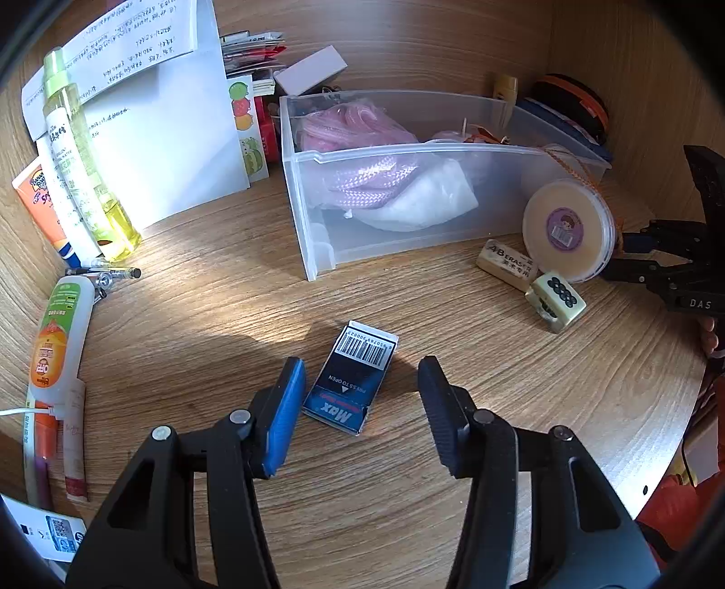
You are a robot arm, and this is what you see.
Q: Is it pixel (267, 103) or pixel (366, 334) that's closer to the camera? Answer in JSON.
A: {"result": "pixel (366, 334)"}
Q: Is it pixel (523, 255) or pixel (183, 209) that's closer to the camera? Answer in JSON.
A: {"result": "pixel (523, 255)"}
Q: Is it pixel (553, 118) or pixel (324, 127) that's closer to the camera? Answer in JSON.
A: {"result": "pixel (324, 127)"}
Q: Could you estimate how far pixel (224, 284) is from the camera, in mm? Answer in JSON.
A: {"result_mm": 164}
